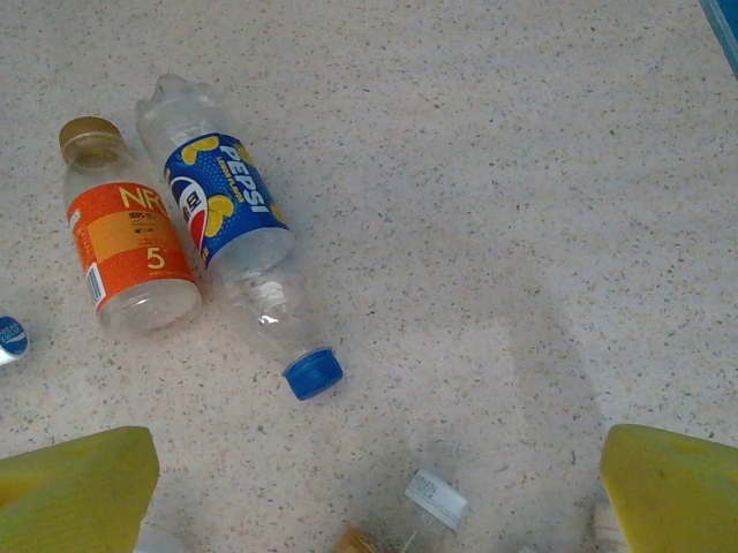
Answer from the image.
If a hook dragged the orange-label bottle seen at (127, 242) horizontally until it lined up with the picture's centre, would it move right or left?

right

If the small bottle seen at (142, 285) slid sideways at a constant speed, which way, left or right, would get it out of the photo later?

right

